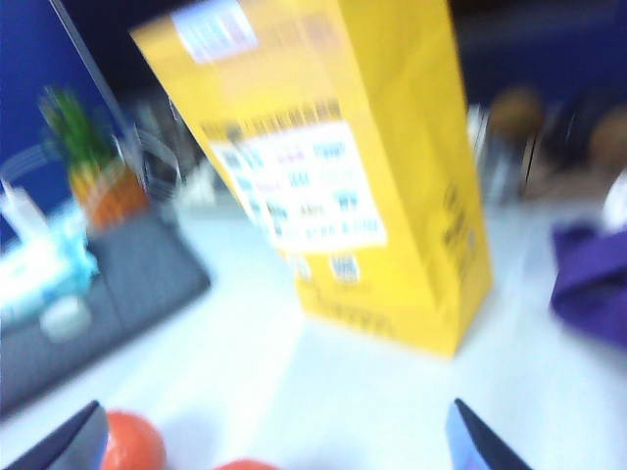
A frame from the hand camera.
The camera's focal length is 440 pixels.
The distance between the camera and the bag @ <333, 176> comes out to 0.27 m.
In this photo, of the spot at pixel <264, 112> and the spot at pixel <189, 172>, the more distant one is the spot at pixel <189, 172>.
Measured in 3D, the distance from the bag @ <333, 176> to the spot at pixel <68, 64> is 0.78 m.
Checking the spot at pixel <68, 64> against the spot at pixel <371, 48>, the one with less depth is the spot at pixel <371, 48>.
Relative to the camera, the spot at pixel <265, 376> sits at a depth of 0.38 m.
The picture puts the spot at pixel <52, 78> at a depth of 0.80 m.
